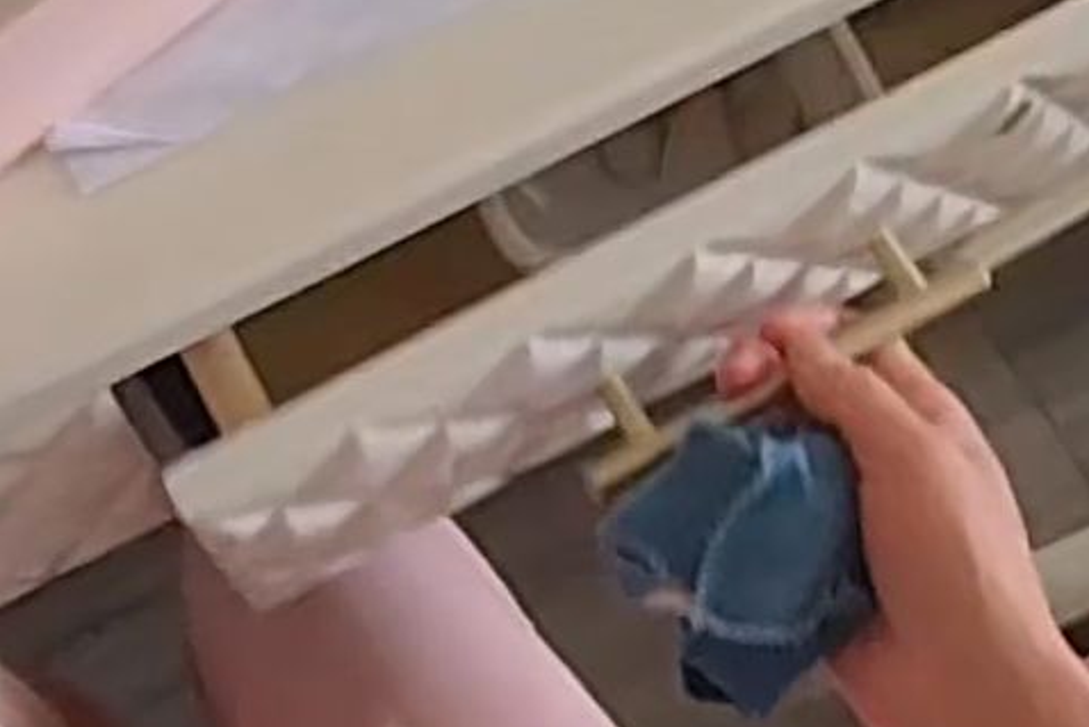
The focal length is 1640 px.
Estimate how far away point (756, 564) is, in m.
0.435
